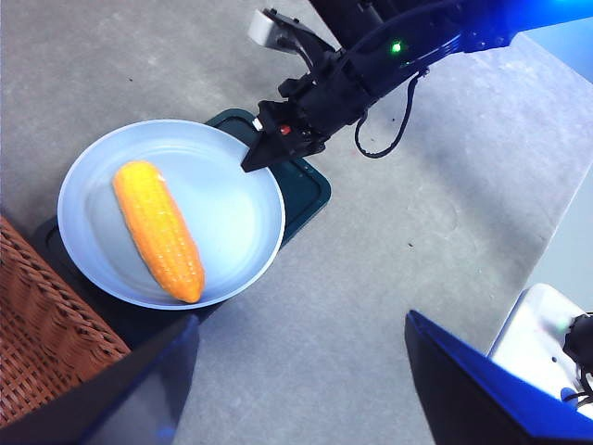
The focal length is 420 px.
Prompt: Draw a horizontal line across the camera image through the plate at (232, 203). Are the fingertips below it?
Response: Yep.

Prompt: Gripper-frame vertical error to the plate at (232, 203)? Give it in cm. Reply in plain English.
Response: In the gripper's own frame, the vertical correction needed to align with the plate at (232, 203) is 6.7cm down.

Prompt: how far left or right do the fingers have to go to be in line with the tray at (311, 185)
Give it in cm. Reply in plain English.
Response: Centering the tool tip on the tray calls for a sideways translation of 0.9cm to the right.

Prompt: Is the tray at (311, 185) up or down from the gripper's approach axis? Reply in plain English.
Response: For pointing at the tray at (311, 185), the required vertical shift in the end effector's frame is down.

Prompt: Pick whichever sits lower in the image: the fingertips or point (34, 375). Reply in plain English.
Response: Point (34, 375) is lower in the image.

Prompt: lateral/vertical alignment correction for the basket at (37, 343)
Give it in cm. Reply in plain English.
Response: To point right at the basket, I need to shift 21.2cm to the left and 13.6cm down.

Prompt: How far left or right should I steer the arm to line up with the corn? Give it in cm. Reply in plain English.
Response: Centering the tool tip on the corn calls for a sideways translation of 13.1cm to the left.

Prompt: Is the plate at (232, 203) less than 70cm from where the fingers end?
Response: Yep

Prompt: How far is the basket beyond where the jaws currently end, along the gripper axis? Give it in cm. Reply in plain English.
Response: The basket lies ahead of the gripper tips, along the gripper axis, by 17.6cm.

